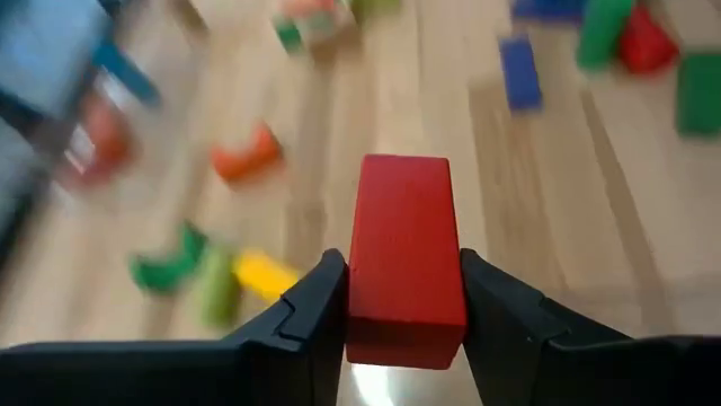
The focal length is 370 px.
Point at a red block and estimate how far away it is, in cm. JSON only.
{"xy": [407, 306], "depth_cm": 8.5}
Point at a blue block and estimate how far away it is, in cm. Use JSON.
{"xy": [516, 51], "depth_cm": 32.8}
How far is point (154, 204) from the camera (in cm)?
37.5
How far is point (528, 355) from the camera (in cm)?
6.3
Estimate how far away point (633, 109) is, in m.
0.29
